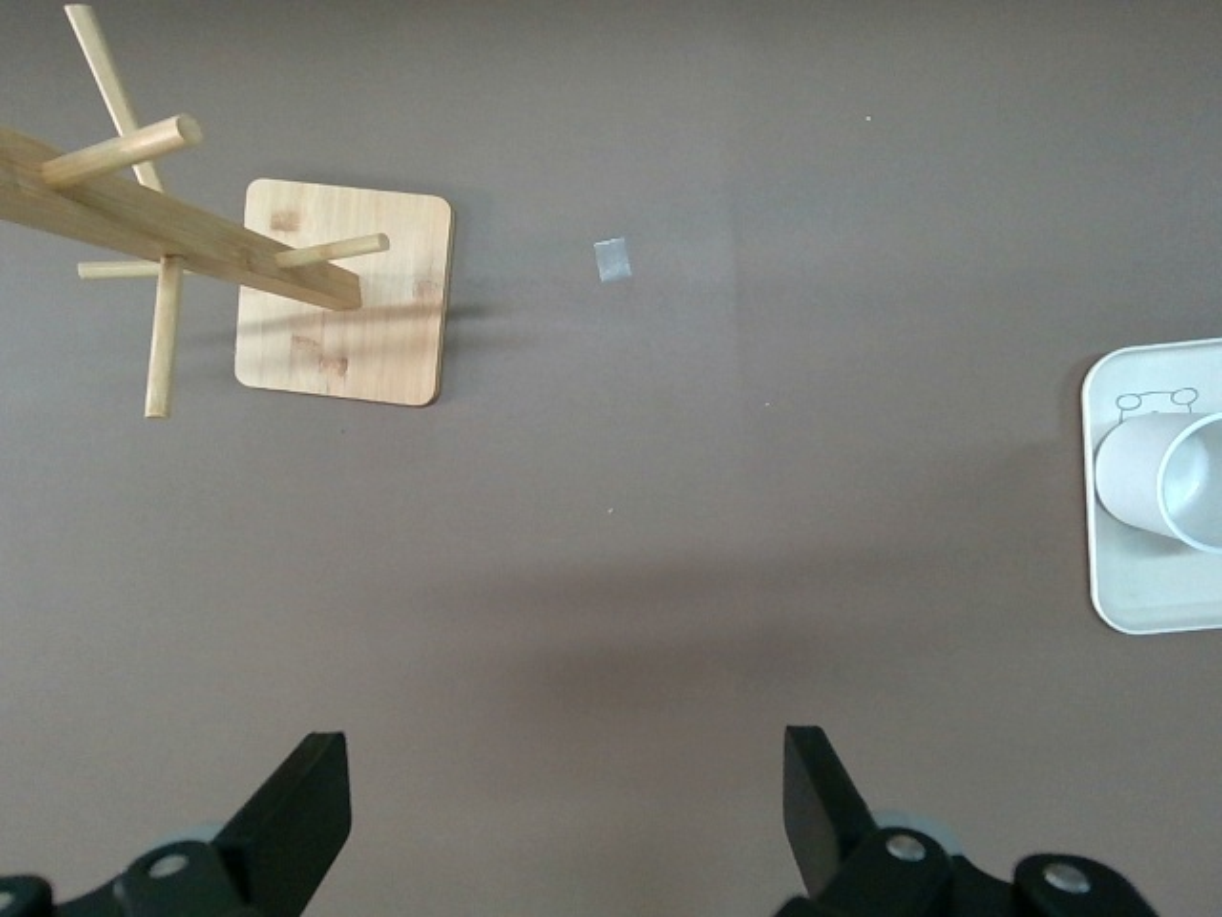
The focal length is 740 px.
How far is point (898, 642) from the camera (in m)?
0.582
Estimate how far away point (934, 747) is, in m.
0.588
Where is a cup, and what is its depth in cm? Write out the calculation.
Pixel: (1159, 459)
Endpoints: (1158, 413), (1158, 533)
Span in pixels = 533 - 413 = 120 px
Actual span ≈ 8.5 cm
Depth = focal length * actual span / span in pixels = 740 * 8.5 / 120 = 52.4 cm
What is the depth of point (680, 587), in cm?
58.6
